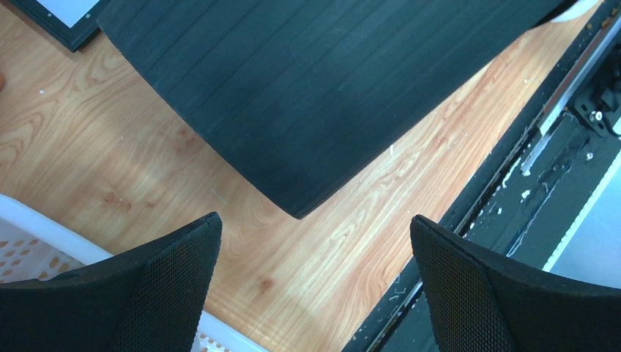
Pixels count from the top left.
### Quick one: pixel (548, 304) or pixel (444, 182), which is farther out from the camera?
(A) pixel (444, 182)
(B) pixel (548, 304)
A

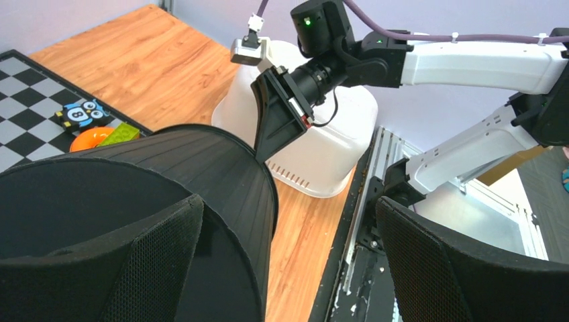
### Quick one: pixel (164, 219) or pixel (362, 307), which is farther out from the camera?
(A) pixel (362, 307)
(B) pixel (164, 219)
A

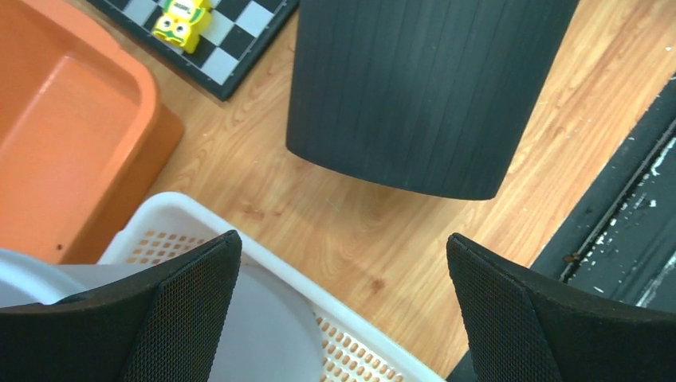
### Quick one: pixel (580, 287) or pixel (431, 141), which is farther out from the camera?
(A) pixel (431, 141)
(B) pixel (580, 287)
B

